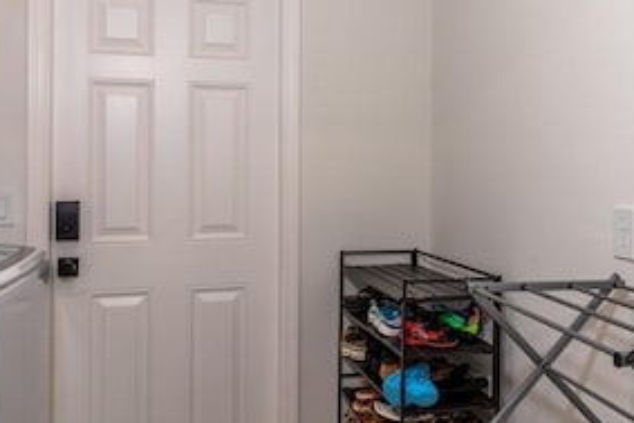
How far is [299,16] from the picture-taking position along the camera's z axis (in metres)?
2.26

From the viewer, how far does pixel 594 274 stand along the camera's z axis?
145 centimetres

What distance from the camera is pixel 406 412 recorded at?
5.97 ft

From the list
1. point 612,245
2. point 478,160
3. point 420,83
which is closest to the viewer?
point 612,245

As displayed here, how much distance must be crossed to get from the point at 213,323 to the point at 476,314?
3.24 feet

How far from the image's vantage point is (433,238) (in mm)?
2379

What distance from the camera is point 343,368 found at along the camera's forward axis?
94.1 inches

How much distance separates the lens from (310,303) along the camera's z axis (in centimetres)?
234

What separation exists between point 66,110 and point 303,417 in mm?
1403

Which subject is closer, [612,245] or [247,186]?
[612,245]

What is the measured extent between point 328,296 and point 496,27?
3.76ft

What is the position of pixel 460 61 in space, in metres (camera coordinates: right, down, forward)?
(0.52, -0.54, 2.12)

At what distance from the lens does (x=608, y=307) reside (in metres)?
1.41

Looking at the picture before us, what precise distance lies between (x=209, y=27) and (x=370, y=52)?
0.61 metres

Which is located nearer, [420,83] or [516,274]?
[516,274]

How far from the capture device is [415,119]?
93.7 inches

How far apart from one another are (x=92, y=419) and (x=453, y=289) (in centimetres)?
134

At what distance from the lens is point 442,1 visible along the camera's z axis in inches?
88.8

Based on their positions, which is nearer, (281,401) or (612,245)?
(612,245)

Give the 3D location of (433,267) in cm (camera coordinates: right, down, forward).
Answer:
(45, 21, 232)

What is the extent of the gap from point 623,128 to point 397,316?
869 mm

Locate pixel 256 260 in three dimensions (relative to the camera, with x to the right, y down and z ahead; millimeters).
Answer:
(-217, 179, 2352)

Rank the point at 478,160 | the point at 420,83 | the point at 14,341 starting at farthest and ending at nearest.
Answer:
the point at 420,83 > the point at 478,160 > the point at 14,341
